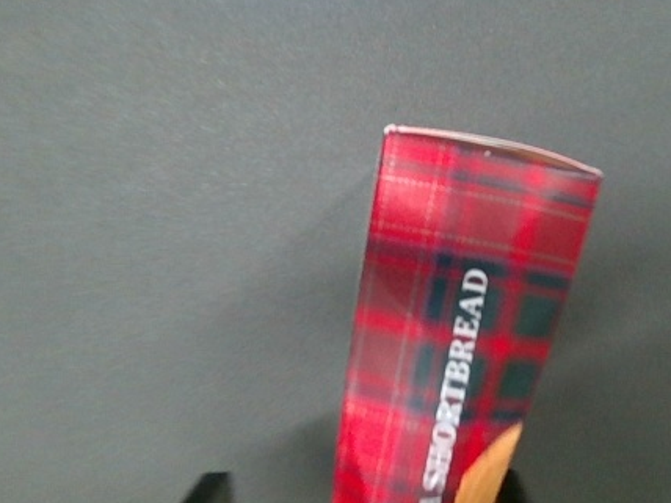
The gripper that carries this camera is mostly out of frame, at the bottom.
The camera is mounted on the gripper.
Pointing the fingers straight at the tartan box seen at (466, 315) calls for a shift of 25 mm right and 55 mm up.
